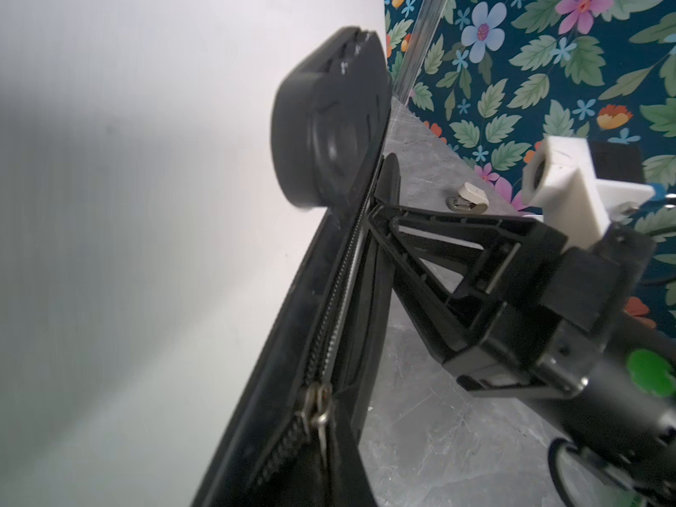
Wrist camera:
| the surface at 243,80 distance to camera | 6.4 centimetres. |
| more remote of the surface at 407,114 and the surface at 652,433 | The surface at 407,114. |
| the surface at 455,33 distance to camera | 55.3 centimetres. |
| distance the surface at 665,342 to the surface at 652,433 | 3.2 centimetres. |
